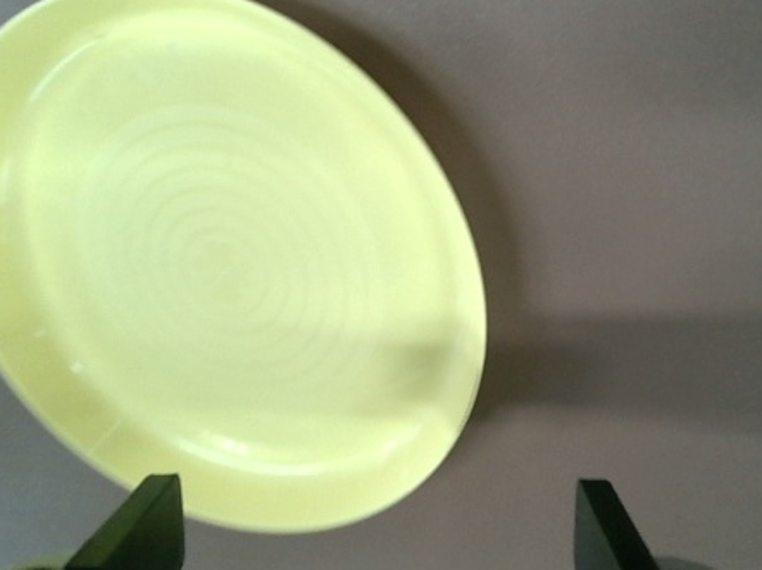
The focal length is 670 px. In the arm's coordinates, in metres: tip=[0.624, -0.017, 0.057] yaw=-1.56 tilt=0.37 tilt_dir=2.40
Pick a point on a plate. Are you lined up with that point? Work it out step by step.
Plate: pixel (211, 252)
Spot straight below the gripper: (434, 386)
Offset right in the picture ≈ -0.075 m
Offset up in the picture ≈ 0.038 m
Picture right, in the arm's axes = (cos(yaw), sin(yaw)) = (cos(-1.56), sin(-1.56)) = (0.011, -1.000)
Picture up, in the arm's axes = (-sin(yaw), cos(yaw)) = (1.000, 0.011)
Move = offset right × picture right + offset up × picture up = -0.075 × (0.011, -1.000) + 0.038 × (1.000, 0.011) = (0.037, 0.075) m
Target = tip + move = (0.624, -0.017) + (0.037, 0.075) = (0.661, 0.058) m
Distance to move = √(0.037² + 0.075²) = 0.084 m
Lined up (within 0.02 m)? 0.084 ≥ 0.02, so no
